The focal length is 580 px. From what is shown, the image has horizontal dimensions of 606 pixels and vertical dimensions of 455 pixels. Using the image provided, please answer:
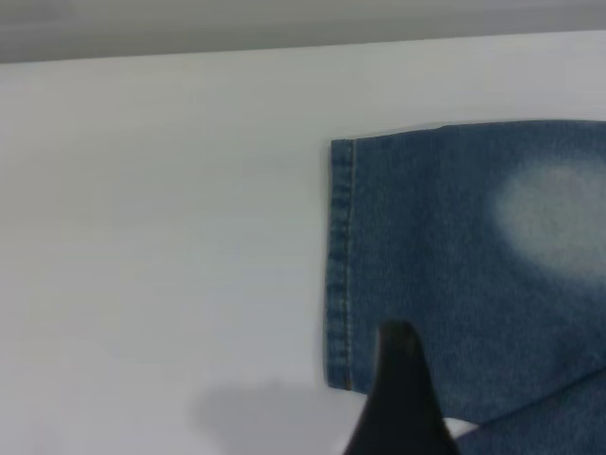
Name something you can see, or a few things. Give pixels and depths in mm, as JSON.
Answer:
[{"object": "leg hems", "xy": [340, 265], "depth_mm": 418}, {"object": "unprinted leg", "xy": [454, 256], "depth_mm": 414}]

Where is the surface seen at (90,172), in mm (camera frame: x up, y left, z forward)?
(46, 163, 436)

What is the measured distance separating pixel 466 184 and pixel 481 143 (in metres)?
0.039

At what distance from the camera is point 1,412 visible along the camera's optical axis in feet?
1.230

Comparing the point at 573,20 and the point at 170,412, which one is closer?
the point at 170,412

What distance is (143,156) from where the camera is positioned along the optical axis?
443mm

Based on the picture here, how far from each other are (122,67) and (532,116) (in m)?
0.331

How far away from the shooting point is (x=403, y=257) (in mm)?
416

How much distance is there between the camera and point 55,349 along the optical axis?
39.0cm

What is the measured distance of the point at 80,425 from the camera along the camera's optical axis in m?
0.375

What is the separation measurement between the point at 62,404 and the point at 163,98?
0.778 feet

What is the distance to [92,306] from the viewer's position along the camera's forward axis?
1.317 ft

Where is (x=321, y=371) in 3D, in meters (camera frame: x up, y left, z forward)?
(-0.093, -0.008, 0.394)

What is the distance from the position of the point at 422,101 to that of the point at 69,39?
0.309 m

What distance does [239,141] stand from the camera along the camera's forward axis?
17.77 inches

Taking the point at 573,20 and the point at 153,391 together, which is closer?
the point at 153,391

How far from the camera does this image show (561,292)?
0.407m
